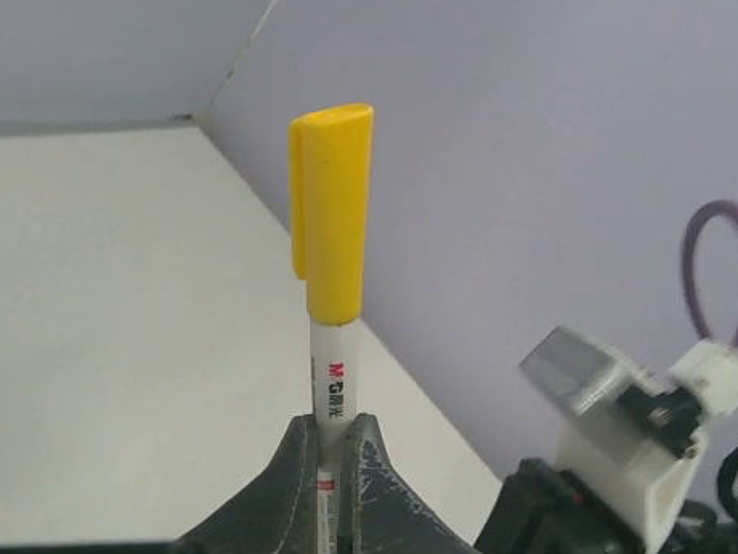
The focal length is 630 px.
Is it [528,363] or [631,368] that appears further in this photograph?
[528,363]

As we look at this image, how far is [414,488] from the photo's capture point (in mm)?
629

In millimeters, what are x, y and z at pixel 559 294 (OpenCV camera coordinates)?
(212, 20, 693)

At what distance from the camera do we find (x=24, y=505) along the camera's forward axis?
385 mm

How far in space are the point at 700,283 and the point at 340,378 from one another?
1.973ft

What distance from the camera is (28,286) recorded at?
1.624 ft

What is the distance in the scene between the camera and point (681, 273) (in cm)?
63.3

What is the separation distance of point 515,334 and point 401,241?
0.176m

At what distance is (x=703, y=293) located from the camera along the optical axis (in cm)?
62.6

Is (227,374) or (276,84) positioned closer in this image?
(227,374)

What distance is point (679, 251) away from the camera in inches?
24.76

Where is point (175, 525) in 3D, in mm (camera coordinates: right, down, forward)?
(-141, 181, 441)

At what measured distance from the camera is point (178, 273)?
616mm

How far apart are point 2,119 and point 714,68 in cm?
67.0

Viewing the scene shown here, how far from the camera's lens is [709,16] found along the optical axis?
1.895ft

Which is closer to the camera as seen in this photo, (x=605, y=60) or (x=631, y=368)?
(x=631, y=368)

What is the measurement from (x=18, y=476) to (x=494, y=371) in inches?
20.44

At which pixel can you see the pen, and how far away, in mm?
[328, 365], 130 mm
